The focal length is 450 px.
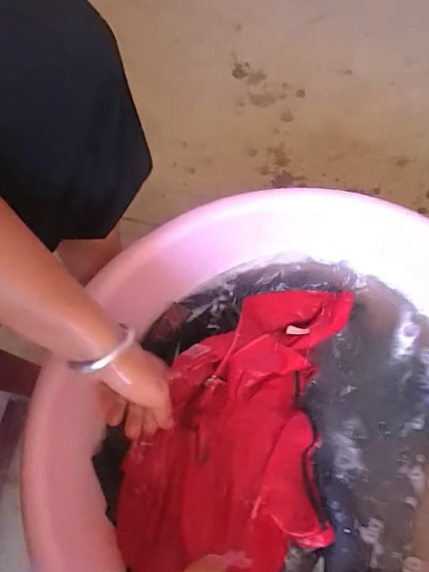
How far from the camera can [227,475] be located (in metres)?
0.492

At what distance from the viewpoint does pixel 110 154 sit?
479 millimetres

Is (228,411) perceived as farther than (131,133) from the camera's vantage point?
Yes

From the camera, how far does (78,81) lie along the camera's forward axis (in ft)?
1.411

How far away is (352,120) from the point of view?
2.807 feet

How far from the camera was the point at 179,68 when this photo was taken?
0.970 m

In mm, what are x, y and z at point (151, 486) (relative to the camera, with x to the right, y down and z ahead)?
(-63, 231, 503)

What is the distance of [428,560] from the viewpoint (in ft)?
1.516

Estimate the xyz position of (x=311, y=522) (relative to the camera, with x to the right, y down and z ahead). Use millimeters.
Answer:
(115, 270, 474)

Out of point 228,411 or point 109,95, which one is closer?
point 109,95

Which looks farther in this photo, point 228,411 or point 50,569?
point 228,411

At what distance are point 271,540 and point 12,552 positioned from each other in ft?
1.311

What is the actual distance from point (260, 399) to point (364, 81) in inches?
27.21

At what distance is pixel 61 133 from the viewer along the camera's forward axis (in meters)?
0.457

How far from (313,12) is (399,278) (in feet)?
2.222

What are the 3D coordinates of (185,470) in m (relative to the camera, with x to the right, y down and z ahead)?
(-0.026, 0.214, 0.500)

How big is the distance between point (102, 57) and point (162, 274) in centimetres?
25.0

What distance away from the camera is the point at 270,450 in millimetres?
504

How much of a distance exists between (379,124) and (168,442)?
27.02 inches

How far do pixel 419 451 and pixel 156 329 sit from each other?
0.368m

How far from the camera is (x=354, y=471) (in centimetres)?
50.8
